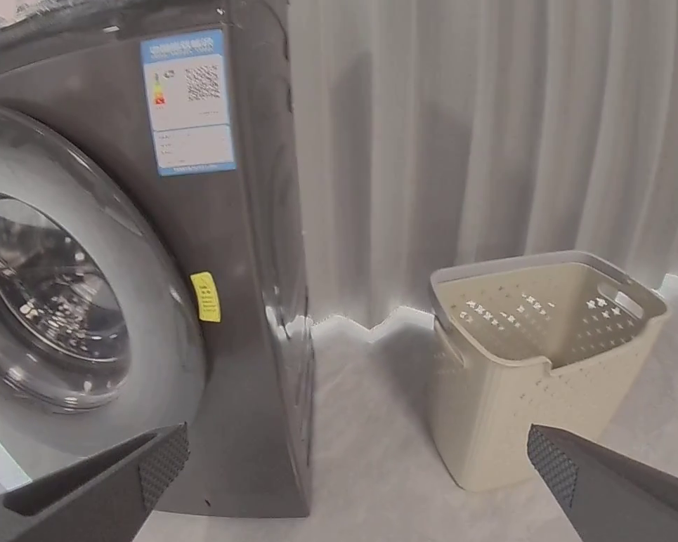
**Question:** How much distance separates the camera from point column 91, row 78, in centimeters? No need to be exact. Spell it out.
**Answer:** twenty-four centimetres

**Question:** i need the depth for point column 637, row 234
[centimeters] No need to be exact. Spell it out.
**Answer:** ninety-one centimetres

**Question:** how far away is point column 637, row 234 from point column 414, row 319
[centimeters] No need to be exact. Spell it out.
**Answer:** seventy-four centimetres

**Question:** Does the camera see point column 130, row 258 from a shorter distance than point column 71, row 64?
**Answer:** nope

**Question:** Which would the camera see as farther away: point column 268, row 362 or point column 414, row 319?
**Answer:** point column 414, row 319

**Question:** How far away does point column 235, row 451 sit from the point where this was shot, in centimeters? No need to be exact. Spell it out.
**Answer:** forty-six centimetres

